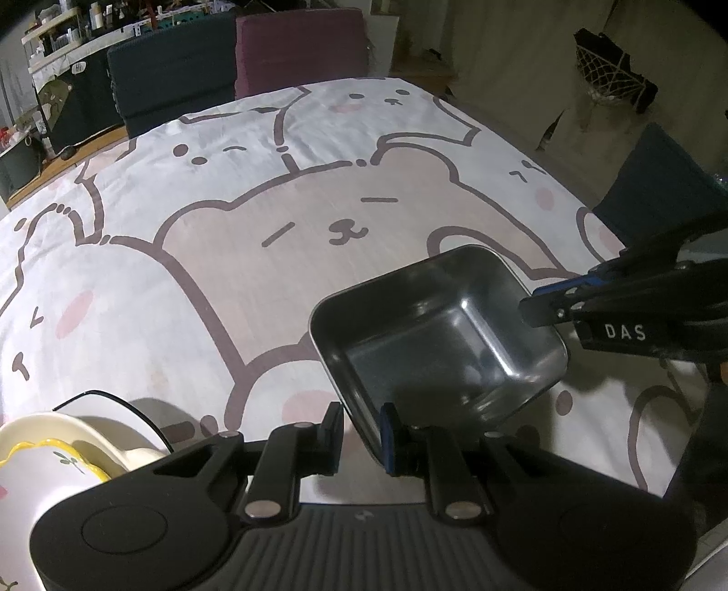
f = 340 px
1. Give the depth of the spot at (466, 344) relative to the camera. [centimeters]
~19.6 cm.
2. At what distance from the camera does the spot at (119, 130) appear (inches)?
~49.5 in.
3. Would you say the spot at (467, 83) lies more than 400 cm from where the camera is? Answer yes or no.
No.
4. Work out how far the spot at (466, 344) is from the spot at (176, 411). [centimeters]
~18.7 cm.
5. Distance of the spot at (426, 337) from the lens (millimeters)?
~199 mm.
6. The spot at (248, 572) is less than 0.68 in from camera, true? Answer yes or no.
No.
